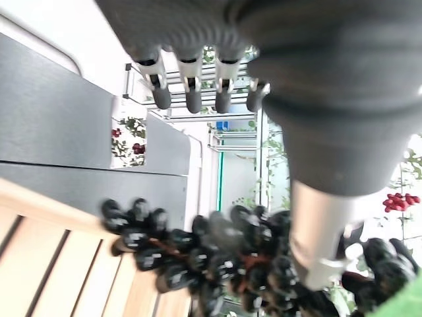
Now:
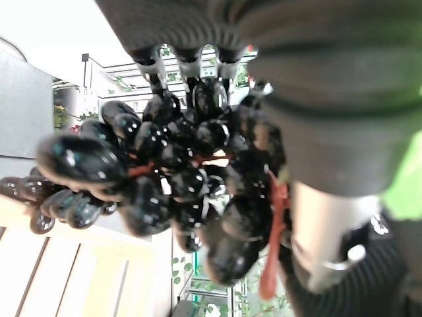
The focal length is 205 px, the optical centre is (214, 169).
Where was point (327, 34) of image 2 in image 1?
on the gripper
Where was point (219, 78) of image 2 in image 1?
on the gripper
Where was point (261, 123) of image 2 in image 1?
hidden
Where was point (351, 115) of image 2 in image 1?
on the gripper
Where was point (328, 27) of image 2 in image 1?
on the gripper
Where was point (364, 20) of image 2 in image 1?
on the gripper
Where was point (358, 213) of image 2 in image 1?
on the gripper
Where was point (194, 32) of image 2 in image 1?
on the gripper
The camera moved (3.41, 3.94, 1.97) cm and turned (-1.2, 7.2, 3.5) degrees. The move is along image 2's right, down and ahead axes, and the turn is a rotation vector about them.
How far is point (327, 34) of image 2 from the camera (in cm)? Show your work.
In image 1: it moves with the camera, so can't triangulate
Estimated depth ≈ 4.8 cm
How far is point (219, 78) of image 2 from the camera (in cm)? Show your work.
In image 1: it moves with the camera, so can't triangulate
Estimated depth ≈ 13.9 cm
